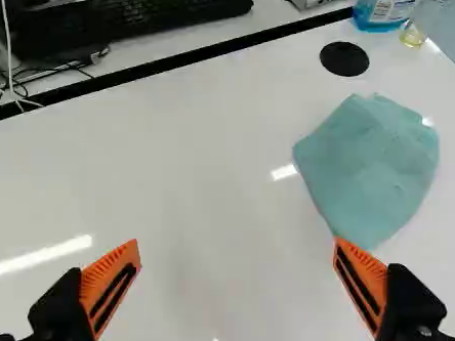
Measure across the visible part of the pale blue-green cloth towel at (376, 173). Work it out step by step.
Physical size ≈ 16.6 cm
Opposite edges: (327, 118), (413, 214)
Apparent size = sqrt((413 - 327)^2 + (214 - 118)^2) = 129 px
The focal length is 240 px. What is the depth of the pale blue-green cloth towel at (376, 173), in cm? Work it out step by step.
Depth = focal length * physical size / apparent size = 240 * 16.6 / 129 = 30.9 cm
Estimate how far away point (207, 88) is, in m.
0.42
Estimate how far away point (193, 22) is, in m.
0.47
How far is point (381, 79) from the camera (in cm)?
43.2
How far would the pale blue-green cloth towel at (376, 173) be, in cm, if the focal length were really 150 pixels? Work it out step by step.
Depth = focal length * physical size / apparent size = 150 * 16.6 / 129 = 19.3 cm
